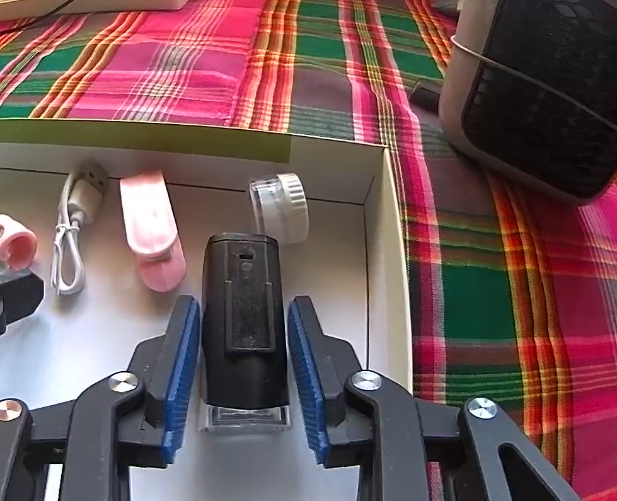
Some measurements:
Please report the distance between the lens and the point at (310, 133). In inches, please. 7.8 inches
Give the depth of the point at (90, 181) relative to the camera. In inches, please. 5.8 inches
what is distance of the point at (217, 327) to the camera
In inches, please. 4.4 inches
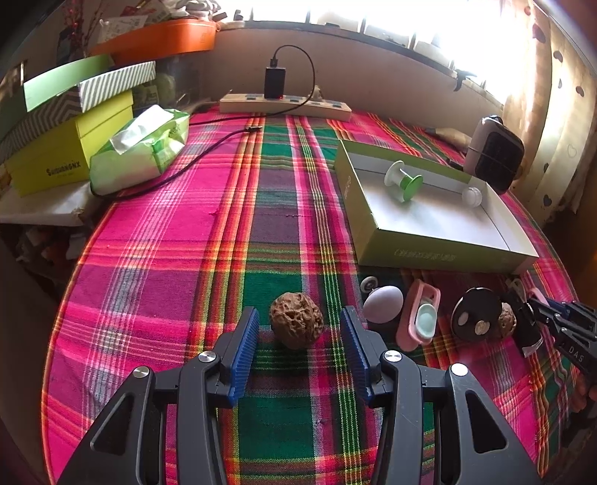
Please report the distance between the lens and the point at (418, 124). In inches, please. 20.3 inches
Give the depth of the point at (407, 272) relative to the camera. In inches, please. 6.4 inches
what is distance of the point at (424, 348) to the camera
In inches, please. 4.9 inches
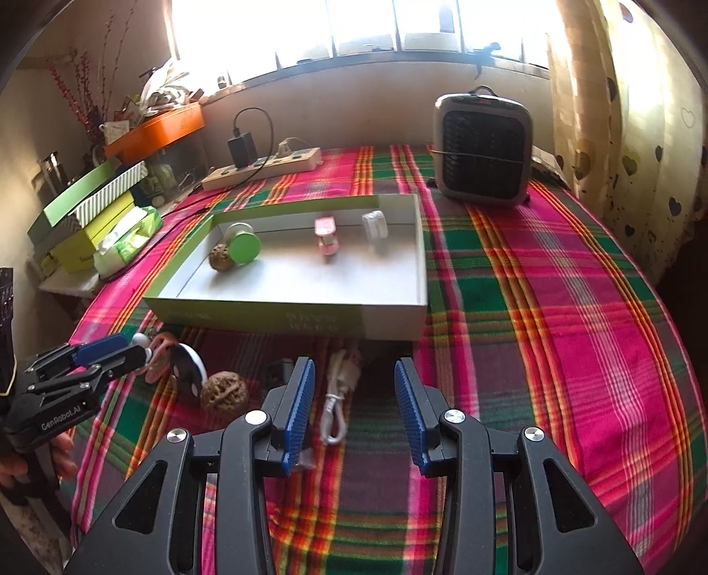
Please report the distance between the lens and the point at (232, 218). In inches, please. 11.6 inches
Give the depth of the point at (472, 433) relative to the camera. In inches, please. 2.7 inches
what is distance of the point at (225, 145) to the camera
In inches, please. 22.8 inches
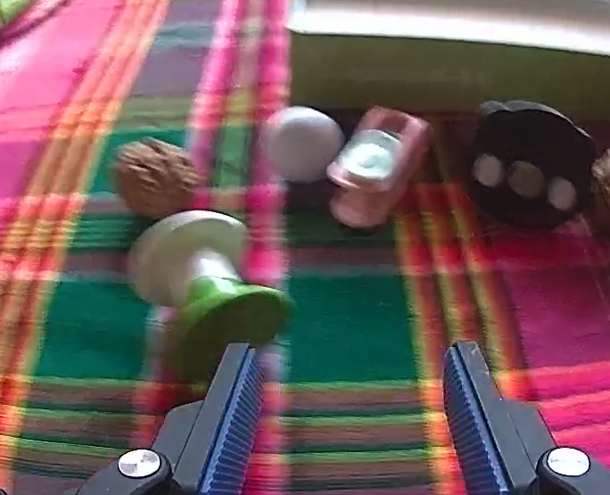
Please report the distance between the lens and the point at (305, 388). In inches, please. 5.7 inches
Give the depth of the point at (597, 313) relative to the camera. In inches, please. 6.1 inches
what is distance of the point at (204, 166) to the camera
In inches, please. 8.0 inches
